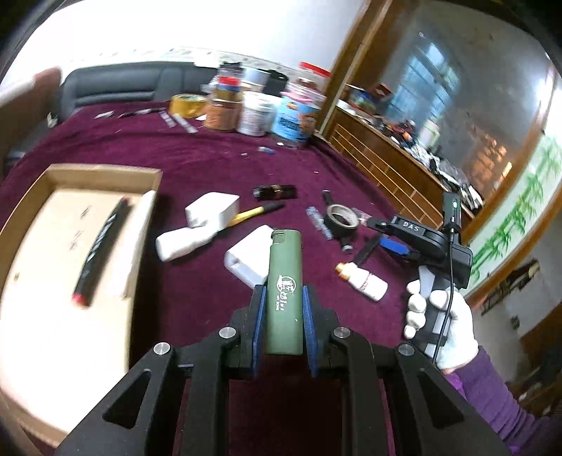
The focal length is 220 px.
[request] Now find how far the cardboard box at (x=105, y=175) is from pixel (x=138, y=144). Use inches. Reply in plain English.
[reply] 6.4 in
[request] How far does the maroon tablecloth at (x=197, y=281) lie from the point of view of this shot (inches)? Reply in plain English.
[reply] Roughly 7.7 in from the viewpoint.
[request] How far does the camera sit from the green lighter at (x=285, y=291) (inches)? Reply in plain English.
[reply] Its depth is about 4.4 in.
[request] Does the camera see pixel (x=252, y=192) from a shorter distance than the cardboard box at (x=105, y=175)? Yes or no?
[reply] no
[request] Please report the distance between the lens and pixel (x=424, y=154). Use inches. Reply in plain English.
[reply] About 32.0 in from the camera.
[request] Where along the depth axis is pixel (x=206, y=334), counting from the camera (inches)? Reply in plain English.
[reply] Depth: 6.4 in.
